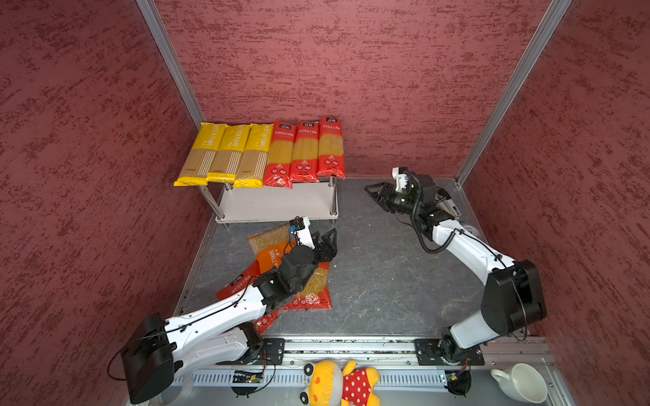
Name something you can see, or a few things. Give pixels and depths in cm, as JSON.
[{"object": "red spaghetti pack large", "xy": [278, 173], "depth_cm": 73.2}, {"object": "red spaghetti pack", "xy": [331, 152], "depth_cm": 79.3}, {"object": "red spaghetti pack", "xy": [305, 151], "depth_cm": 78.7}, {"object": "white two-tier shelf", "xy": [305, 201], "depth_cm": 107.0}]
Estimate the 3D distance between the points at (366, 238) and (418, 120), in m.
0.532
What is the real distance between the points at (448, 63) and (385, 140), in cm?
35.9
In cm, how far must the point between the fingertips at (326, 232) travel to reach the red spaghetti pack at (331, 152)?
25.8
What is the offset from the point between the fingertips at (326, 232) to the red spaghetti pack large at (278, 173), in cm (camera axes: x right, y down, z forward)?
-14.4, -18.0, -3.0
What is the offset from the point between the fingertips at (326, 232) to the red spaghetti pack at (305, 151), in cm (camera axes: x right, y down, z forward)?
-6.9, -25.7, 2.5
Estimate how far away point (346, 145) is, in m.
1.120
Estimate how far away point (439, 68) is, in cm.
85.2
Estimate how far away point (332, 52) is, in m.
0.808
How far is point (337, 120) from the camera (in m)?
0.901
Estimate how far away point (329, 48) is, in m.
0.800
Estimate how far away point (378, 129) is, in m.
1.040
